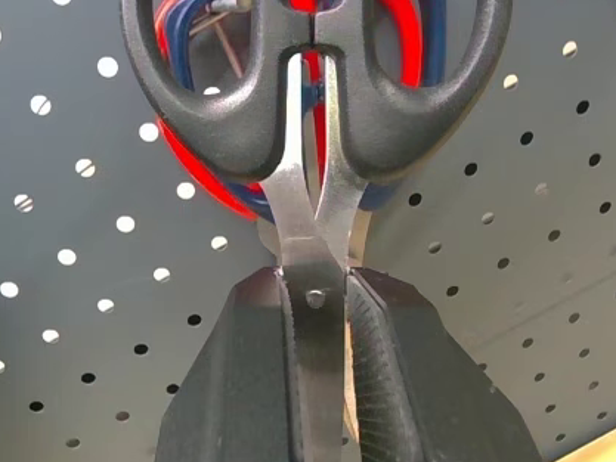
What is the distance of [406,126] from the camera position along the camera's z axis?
0.311 feet

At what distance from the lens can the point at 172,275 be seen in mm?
213

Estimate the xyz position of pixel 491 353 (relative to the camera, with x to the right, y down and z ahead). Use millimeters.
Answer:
(84, 57, 272)

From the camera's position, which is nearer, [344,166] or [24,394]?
[344,166]

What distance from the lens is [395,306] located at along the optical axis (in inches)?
3.28

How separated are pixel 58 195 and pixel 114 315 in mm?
52

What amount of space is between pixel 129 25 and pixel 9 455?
0.22 metres

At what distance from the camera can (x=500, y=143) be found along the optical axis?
0.22 meters

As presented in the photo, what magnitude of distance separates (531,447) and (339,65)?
6.1 centimetres

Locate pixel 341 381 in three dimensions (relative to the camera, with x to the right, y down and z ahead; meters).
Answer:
(0.006, 0.027, 0.106)

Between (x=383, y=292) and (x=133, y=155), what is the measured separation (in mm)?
126

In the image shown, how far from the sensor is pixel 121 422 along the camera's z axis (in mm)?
242

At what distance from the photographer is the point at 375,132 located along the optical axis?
0.10 metres

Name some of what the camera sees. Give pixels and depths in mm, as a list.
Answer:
- black-handled scissors (315, 40): 93 mm

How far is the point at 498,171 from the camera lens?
0.741 feet

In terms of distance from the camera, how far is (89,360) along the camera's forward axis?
0.22m

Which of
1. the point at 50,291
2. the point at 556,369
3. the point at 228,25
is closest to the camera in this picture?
the point at 228,25

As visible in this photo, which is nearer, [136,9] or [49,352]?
[136,9]
